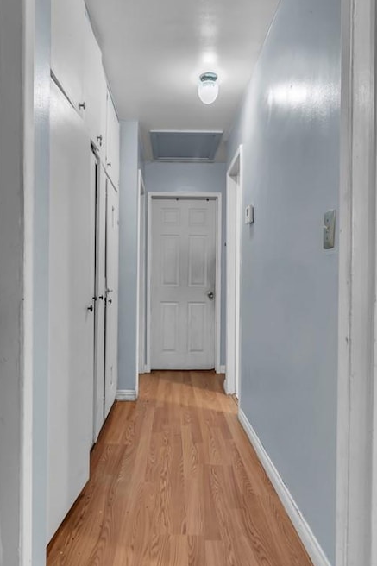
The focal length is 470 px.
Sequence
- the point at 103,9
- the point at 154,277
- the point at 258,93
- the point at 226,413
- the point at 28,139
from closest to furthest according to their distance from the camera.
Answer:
the point at 28,139 < the point at 103,9 < the point at 258,93 < the point at 226,413 < the point at 154,277

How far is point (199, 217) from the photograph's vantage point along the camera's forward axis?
548 cm

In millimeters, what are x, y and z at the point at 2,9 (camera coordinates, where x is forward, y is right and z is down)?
(1176, -464, -680)

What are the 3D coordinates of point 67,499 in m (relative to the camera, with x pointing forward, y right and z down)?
(1.88, -0.50, 0.89)

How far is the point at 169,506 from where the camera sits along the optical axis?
2060mm

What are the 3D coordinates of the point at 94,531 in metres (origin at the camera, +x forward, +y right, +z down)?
(1.85, -0.38, 1.01)

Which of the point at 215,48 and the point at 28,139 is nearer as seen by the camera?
the point at 28,139

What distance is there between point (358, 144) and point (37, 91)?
0.95m

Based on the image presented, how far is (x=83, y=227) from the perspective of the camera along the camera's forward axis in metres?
2.17

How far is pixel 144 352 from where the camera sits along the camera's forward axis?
5280 mm

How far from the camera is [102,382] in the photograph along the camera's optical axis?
2.99 metres

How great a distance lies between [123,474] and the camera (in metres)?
2.41

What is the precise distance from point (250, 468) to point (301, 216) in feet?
4.66

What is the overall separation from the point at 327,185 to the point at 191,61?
1887mm

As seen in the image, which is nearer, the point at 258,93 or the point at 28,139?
the point at 28,139

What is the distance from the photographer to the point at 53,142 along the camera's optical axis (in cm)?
167

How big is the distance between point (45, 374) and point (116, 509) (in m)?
0.96

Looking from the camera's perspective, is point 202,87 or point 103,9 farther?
point 202,87

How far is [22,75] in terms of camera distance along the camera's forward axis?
3.90 feet

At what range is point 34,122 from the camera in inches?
50.8

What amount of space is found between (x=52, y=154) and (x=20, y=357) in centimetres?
80

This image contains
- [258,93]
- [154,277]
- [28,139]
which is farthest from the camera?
[154,277]

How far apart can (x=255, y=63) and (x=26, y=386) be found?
105 inches
